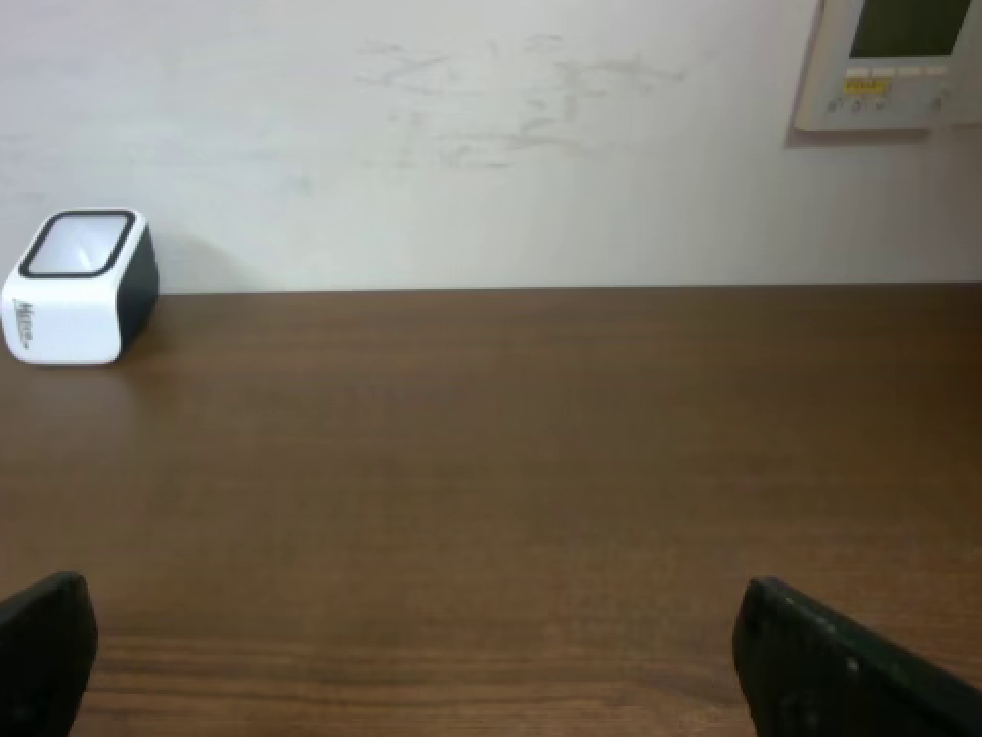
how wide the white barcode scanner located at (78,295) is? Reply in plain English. Something like 11.6 cm.
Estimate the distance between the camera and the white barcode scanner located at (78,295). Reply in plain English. It's 48.5 cm away.
